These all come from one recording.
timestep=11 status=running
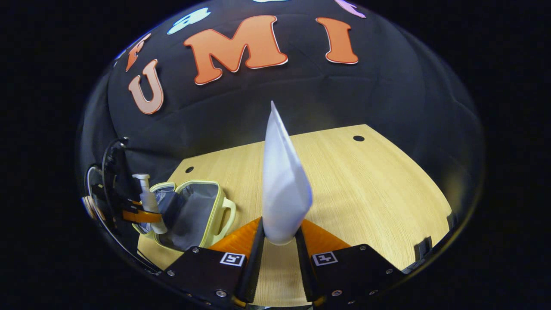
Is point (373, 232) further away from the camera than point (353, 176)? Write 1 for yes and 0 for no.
0
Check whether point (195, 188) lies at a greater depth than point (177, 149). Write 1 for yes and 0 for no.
0
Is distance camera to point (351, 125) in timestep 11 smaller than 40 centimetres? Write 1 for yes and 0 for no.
0
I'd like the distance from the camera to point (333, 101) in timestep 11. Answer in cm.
53.8 centimetres.
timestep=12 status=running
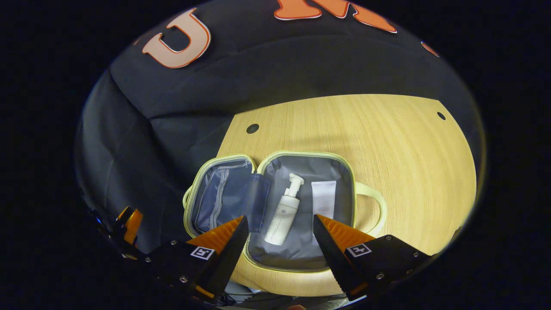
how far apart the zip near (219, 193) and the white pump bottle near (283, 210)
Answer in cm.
20.2 centimetres.
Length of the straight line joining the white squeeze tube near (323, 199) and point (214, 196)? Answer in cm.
29.6 centimetres.
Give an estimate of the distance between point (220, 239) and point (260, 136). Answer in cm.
45.1 centimetres.
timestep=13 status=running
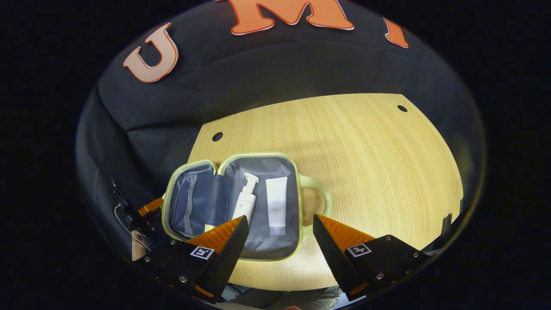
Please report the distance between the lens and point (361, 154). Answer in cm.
37.1 centimetres.
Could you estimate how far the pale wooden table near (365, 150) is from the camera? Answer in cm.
37.3 centimetres.
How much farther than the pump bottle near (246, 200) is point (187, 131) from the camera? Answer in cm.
25.2 centimetres.
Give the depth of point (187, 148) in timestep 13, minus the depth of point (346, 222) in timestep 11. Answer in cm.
30.8 centimetres.
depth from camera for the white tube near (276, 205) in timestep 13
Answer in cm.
31.0 centimetres.
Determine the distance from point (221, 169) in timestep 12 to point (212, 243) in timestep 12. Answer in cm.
35.1 centimetres.
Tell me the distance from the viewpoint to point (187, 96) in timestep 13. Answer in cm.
40.1 centimetres.
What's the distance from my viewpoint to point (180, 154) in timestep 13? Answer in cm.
56.5 centimetres.
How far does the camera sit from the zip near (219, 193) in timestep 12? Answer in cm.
36.3 centimetres.
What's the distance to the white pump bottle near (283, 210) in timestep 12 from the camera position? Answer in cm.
27.0 centimetres.
